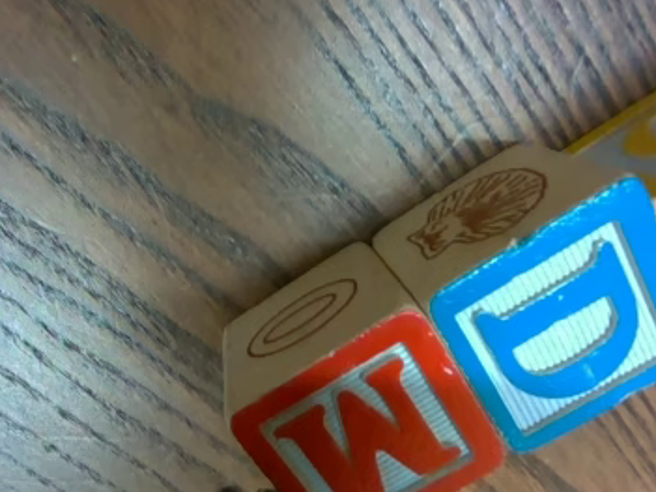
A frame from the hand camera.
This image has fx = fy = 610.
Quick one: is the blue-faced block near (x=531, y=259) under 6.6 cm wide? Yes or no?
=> yes
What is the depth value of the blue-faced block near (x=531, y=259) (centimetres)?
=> 7.5 cm
